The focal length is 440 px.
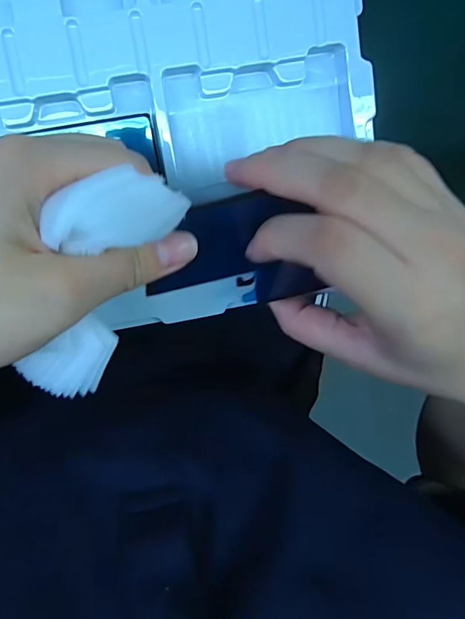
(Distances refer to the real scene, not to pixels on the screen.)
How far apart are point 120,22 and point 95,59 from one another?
2.1cm

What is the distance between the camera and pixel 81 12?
0.591ft

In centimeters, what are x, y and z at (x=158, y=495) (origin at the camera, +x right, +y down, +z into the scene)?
(-3.5, 8.1, 20.8)

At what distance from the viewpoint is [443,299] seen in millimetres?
164

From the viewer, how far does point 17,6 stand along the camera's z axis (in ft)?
0.573

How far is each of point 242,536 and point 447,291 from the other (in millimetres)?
126

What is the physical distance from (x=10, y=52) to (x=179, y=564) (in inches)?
9.13

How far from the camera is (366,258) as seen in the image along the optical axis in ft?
0.505

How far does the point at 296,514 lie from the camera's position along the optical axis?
0.207 metres

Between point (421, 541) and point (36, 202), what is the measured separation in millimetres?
219

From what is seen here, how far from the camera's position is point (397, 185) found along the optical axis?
0.165 m

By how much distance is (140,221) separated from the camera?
130mm

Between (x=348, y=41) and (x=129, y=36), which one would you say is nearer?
(x=129, y=36)

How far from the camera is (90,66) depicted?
7.33 inches

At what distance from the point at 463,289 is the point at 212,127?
0.131 m

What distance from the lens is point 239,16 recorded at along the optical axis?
0.195m

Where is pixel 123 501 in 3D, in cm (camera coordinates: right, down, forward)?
(-4.9, 8.2, 20.1)

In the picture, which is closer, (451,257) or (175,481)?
(451,257)

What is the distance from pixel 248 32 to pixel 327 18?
41 mm

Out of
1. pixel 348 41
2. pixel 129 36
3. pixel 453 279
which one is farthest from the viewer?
pixel 348 41

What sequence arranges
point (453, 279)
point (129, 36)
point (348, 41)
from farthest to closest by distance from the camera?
point (348, 41) > point (129, 36) > point (453, 279)

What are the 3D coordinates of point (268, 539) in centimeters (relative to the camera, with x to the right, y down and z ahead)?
(1.2, 9.0, 19.5)
